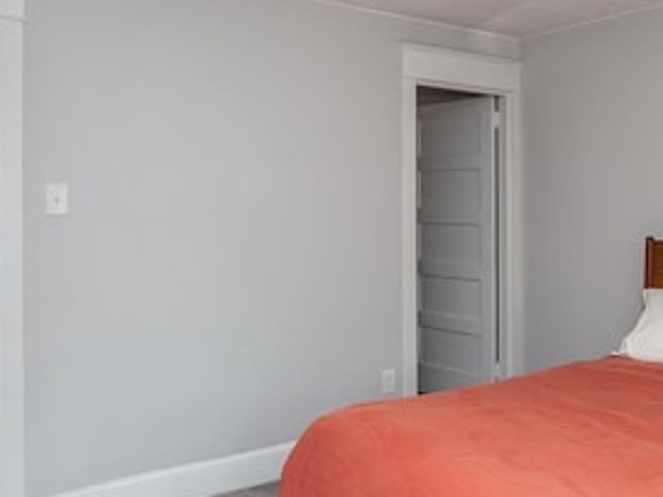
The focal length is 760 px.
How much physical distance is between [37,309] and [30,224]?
339 mm

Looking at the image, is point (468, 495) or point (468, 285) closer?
point (468, 495)

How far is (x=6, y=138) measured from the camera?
296 cm

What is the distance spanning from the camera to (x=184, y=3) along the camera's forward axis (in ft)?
11.0

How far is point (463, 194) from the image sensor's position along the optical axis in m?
4.70

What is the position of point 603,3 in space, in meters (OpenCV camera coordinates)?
(1.36, -1.22, 3.70)

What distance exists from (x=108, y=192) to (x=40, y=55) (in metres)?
0.59

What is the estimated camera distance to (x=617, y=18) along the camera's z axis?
153 inches

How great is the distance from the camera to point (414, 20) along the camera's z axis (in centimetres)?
406

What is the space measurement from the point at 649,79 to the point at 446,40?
111 centimetres

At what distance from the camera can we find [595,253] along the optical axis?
4029 mm

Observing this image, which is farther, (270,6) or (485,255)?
(485,255)

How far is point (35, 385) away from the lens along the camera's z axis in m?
3.06

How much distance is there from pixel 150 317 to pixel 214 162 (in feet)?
2.43

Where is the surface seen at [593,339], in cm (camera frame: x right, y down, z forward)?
(143, 49, 405)

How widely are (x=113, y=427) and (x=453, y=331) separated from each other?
233cm

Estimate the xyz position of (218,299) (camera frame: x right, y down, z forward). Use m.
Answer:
(-0.51, 0.23, 3.50)

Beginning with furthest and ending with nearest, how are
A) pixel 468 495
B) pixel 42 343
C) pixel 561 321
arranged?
pixel 561 321, pixel 42 343, pixel 468 495

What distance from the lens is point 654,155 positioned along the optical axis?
3741mm

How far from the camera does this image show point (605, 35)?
3960mm

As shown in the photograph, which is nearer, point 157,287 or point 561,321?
point 157,287

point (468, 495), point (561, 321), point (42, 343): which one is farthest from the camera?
point (561, 321)

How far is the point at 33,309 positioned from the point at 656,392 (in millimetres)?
2375
